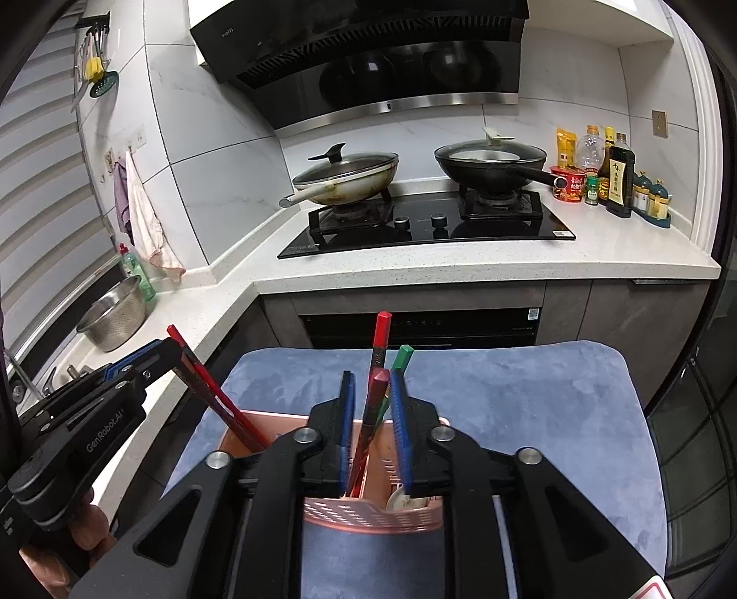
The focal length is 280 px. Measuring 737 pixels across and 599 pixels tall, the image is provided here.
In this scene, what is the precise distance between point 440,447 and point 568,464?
0.304 m

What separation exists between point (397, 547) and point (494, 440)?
169 millimetres

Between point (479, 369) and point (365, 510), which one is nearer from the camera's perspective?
point (365, 510)

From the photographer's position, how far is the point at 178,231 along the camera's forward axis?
62.9cm

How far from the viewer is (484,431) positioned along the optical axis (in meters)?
0.310

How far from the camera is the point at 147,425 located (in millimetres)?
344

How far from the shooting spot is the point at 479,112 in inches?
30.44

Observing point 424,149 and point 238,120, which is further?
point 424,149

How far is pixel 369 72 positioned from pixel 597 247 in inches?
31.93

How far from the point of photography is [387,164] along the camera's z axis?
0.699 m

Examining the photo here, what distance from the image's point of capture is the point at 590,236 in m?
0.532

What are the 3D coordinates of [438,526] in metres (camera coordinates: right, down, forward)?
(0.072, 0.228, 0.230)

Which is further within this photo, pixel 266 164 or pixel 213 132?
pixel 266 164

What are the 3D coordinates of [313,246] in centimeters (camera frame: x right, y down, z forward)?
(-15.1, -16.7, 73.4)

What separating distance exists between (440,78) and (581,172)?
1.828 feet

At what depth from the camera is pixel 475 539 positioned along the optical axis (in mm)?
41

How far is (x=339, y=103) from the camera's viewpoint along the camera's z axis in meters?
0.781

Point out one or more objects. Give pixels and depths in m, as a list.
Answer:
- counter (461, 262): 0.535 m
